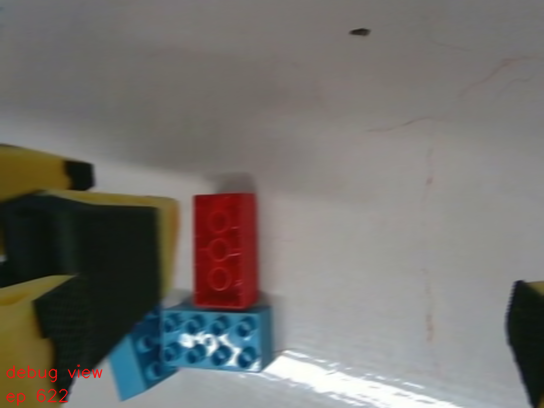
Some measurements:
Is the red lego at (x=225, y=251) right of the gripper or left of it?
Left

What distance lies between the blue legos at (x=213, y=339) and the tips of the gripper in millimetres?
189 mm

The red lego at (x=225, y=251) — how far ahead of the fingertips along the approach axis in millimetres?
135 mm

